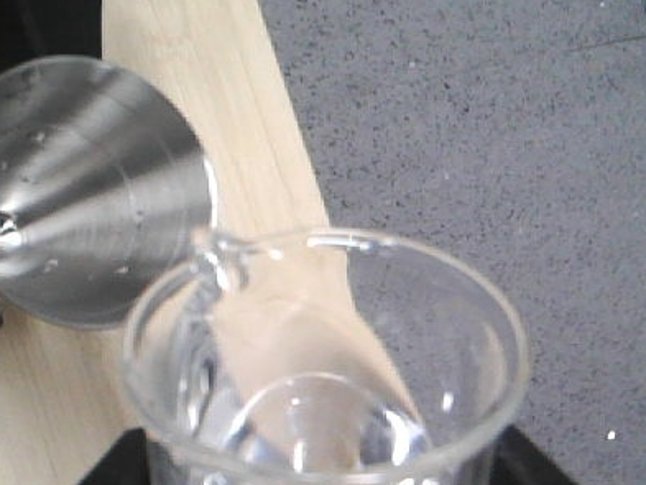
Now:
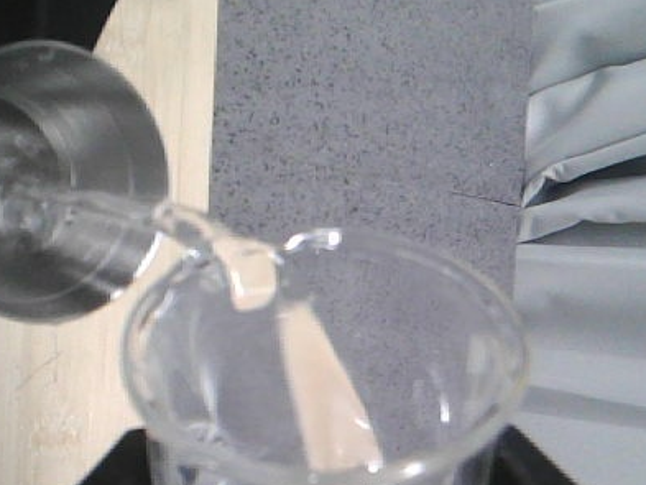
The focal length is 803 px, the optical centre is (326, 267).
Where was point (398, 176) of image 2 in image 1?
[501, 59]
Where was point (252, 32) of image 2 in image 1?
out of view
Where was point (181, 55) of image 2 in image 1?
[229, 31]
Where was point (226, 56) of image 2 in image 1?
[277, 14]
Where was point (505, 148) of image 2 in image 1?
out of view
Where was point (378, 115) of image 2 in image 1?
[456, 6]
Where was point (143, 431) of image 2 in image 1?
on the gripper
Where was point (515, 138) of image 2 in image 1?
out of view
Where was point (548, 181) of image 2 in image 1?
out of view
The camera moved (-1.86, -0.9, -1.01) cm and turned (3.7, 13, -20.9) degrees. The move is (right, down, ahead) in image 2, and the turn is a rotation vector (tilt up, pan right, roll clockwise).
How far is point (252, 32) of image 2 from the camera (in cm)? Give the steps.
Same point in image 1: out of view, so can't triangulate
Depth by eye ≈ 37.5 cm
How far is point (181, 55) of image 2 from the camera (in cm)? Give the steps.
Same point in image 1: (229, 31)
Lens distortion: small
Corrected for the turn = (229, 31) rotated by (-3.7, -13, 20.9) degrees = (129, 24)
Shift in x = 129 − 181 = -52 px
Pixels from centre = 129 − 326 = -197 px
Depth = (focal length × move right − pixels from centre × move ahead) / shift = (803 × (-1.86) − (-197) × (-1.01)) / (-52) = (-1493.58 − 198.97) / (-52) = -1692.55 / (-52) = 32.5 cm
